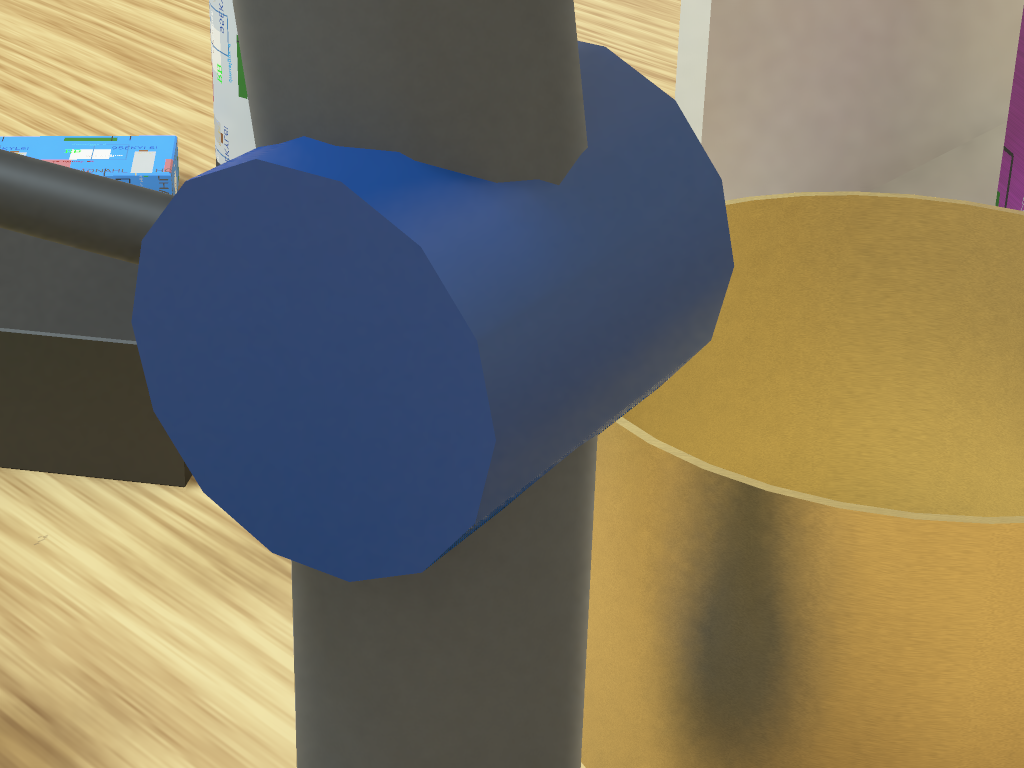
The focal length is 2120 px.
Tell me how much more distant the point at <959, 473> is than the point at <482, 167>.
Answer: 31.3 centimeters.
Tell me how much more distant the point at <752, 52> is than the point at <212, 512>.
Answer: 11.9 centimeters.
Tell me how much more distant the point at <740, 19> is than the point at <969, 506>.
Answer: 11.1 centimeters.
Could you estimate how far the point at <119, 452> is from the camera?
Answer: 71.6 centimeters.
In three-dimensional space, how far apart are the point at <119, 452> and the point at <212, 512>?
Answer: 4.0 centimeters.
